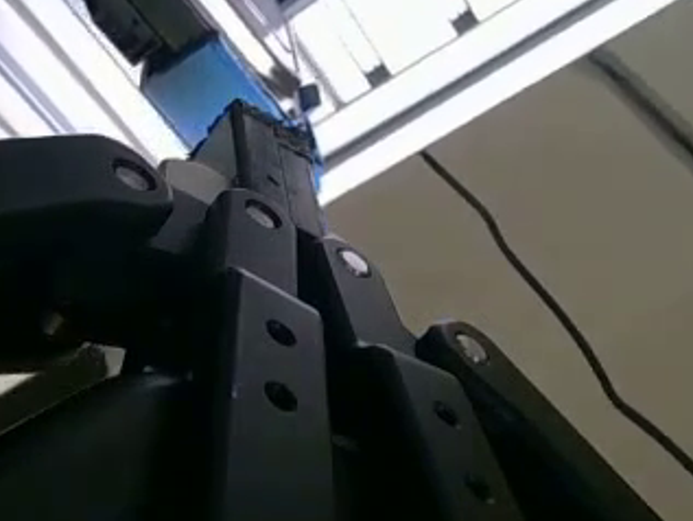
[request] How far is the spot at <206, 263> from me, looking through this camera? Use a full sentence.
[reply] As far as I can tell, the spot at <206, 263> is 109 mm from the camera.
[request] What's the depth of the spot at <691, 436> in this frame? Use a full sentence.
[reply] The z-distance from the camera to the spot at <691, 436> is 927 mm.
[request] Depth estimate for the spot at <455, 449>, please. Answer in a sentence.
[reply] The distance from the camera to the spot at <455, 449> comes out to 93 mm.
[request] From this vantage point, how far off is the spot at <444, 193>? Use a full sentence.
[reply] The range from the camera to the spot at <444, 193> is 741 mm.
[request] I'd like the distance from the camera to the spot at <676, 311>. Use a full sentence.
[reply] The range from the camera to the spot at <676, 311> is 823 mm.
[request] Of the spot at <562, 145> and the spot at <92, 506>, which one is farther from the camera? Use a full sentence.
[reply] Of the spot at <92, 506> and the spot at <562, 145>, the one with the larger depth is the spot at <562, 145>.
